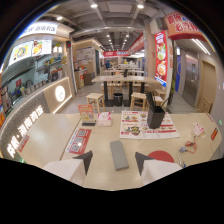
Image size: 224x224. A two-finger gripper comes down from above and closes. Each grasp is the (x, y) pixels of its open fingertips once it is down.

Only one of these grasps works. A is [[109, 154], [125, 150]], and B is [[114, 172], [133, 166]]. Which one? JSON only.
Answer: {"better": "A", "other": "slips"}

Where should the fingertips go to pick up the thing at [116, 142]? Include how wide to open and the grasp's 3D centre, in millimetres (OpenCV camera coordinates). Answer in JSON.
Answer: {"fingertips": [[110, 156], [126, 153]], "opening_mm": 80, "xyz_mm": [31, 207, 388]}

